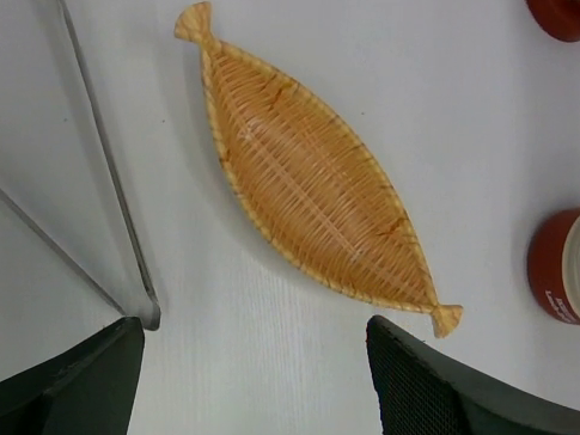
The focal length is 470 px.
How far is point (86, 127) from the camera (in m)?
0.313
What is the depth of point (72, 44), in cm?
30.8
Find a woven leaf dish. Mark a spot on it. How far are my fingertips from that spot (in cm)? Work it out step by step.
Where the fingertips would meet: at (250, 328), depth ~ 14.9 cm
Woven leaf dish: at (315, 190), depth ~ 36.3 cm
Forward = object depth - fingertip depth = 36.3 - 14.9 = 21.4 cm
Right of the fingertips ~ 5.1 cm
Down from the fingertips ~ -8.0 cm
Distance = sqrt(forward**2 + right**2 + down**2) = sqrt(21.4**2 + 5.1**2 + (-8.0)**2) = 23.4 cm
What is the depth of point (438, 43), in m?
0.409
